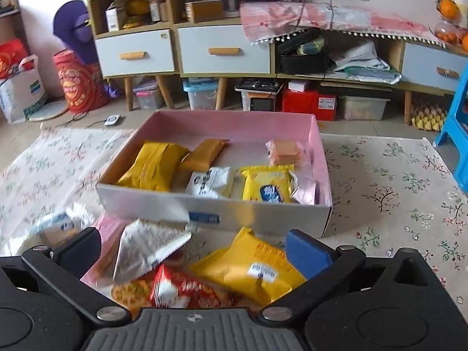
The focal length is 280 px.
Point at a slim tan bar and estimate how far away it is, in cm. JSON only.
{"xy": [206, 155], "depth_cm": 37.2}
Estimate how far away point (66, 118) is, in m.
1.423
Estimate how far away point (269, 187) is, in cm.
30.2
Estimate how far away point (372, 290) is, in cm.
5.7
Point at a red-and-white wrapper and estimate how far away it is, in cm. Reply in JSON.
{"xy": [180, 290], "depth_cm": 19.7}
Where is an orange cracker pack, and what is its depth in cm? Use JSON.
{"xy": [284, 151], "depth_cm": 35.8}
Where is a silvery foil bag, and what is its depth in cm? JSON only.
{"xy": [149, 248], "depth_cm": 23.2}
